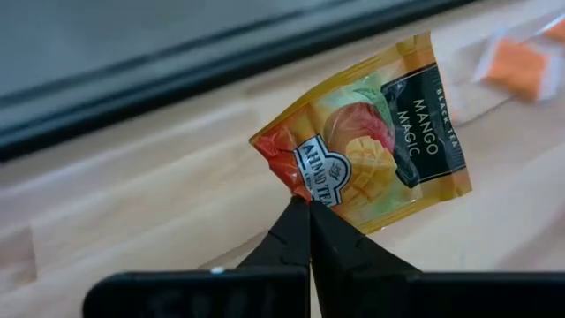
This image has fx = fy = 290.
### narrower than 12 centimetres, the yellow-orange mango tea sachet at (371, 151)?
yep

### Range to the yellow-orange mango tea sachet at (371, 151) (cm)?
~11.6 centimetres

